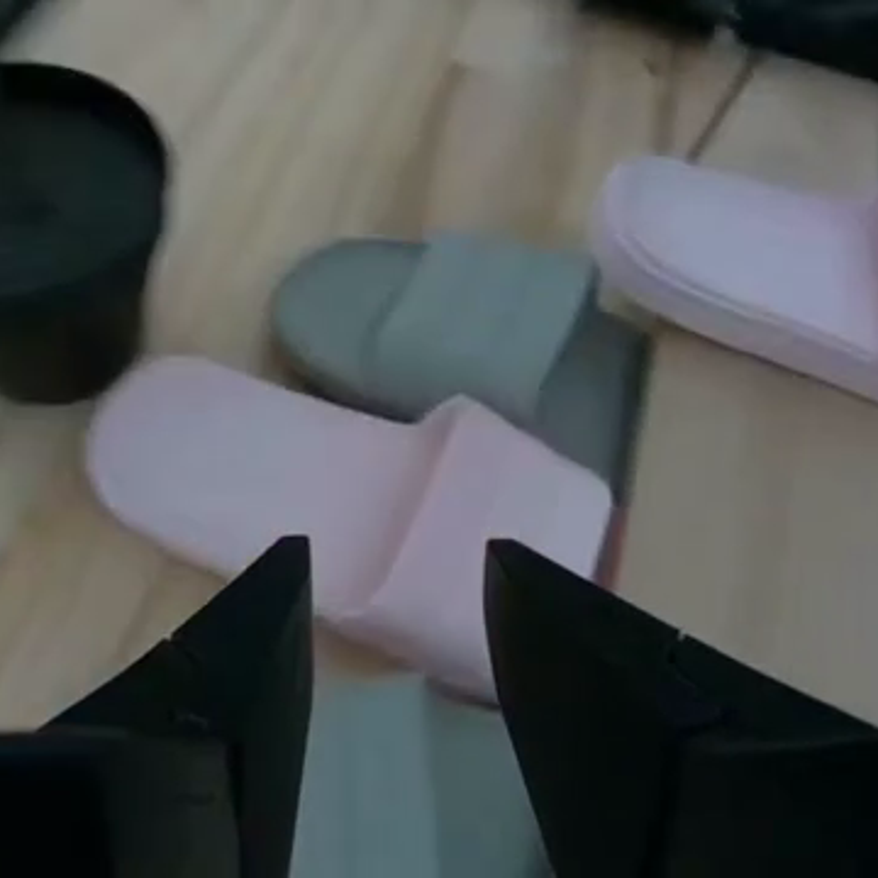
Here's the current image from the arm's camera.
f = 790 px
- What is the depth value of the grey slide at (x=413, y=320)?
a) 13 inches b) 24 inches
- a
- Tell me how wide the strap at (x=484, y=313) is. Give it in inches. Roughly is fine.
- 3 inches
- From where this photo was taken, how far away is the dark pot?
a) 21 inches b) 12 inches c) 38 inches d) 69 inches
- b
